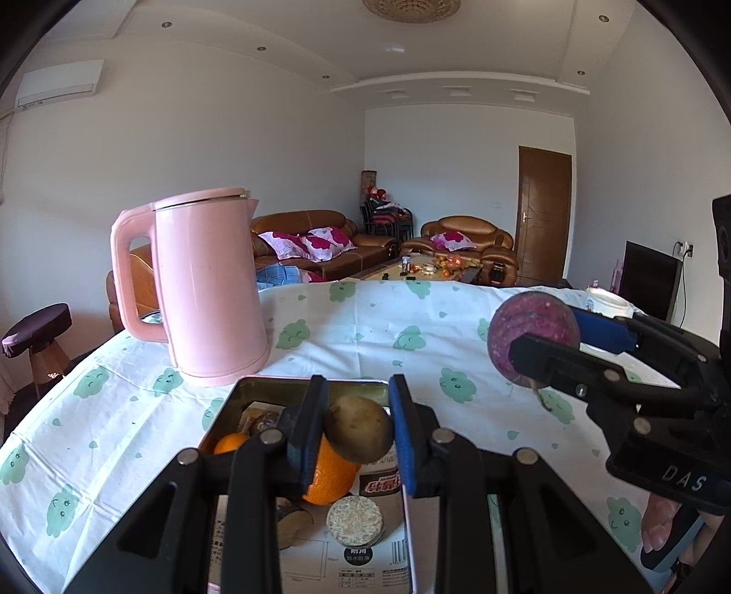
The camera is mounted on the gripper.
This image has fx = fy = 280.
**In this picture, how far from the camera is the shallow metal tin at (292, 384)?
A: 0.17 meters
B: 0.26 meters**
B

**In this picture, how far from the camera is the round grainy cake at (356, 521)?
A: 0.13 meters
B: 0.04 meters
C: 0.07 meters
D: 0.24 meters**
A

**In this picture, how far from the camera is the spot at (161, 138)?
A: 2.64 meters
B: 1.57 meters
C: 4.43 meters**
B

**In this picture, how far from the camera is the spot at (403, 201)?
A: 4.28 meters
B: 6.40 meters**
A

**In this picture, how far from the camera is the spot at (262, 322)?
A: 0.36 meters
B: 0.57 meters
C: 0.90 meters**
A

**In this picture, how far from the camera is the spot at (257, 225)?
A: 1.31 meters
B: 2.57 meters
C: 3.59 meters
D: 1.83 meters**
B

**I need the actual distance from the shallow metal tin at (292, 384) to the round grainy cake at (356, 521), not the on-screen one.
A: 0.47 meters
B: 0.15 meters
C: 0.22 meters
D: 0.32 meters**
B

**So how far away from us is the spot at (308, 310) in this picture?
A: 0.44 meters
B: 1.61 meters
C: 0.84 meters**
A

